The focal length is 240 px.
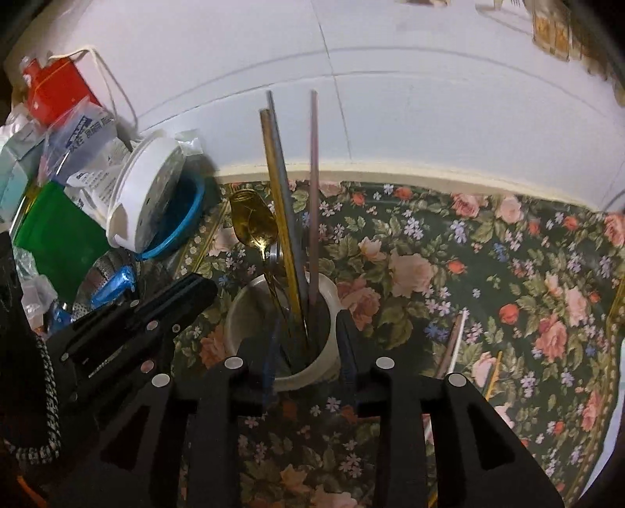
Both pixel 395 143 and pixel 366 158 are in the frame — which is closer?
pixel 395 143

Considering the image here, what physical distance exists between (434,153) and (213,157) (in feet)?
1.121

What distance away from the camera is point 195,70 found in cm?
21.4

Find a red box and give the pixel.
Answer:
(54,92)

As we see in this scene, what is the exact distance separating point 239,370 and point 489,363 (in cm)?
24.8

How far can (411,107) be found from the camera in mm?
206

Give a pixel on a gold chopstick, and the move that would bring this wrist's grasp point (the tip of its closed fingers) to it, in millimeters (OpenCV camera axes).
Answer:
(279, 203), offset (-17, -71, 20)

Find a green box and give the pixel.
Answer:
(58,242)

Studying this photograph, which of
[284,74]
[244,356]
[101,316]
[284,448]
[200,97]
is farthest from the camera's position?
[200,97]

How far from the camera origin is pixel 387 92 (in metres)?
0.201

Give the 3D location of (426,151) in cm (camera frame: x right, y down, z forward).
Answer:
(14.9, -13.3, 24.9)

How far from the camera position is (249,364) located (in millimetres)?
78

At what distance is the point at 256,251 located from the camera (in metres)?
0.326

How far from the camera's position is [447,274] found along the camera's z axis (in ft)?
0.783

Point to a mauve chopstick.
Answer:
[313,188]

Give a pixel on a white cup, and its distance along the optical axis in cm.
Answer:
[327, 291], 17.2 cm

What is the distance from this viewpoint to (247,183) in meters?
0.376

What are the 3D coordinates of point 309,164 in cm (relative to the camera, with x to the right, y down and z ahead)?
(0.6, -13.5, 32.6)

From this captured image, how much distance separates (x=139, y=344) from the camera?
0.291 ft

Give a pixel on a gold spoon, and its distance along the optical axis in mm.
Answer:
[254, 227], 165 mm

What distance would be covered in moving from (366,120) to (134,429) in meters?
0.316

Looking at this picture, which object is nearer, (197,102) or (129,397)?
(129,397)

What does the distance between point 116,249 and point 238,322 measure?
0.310m
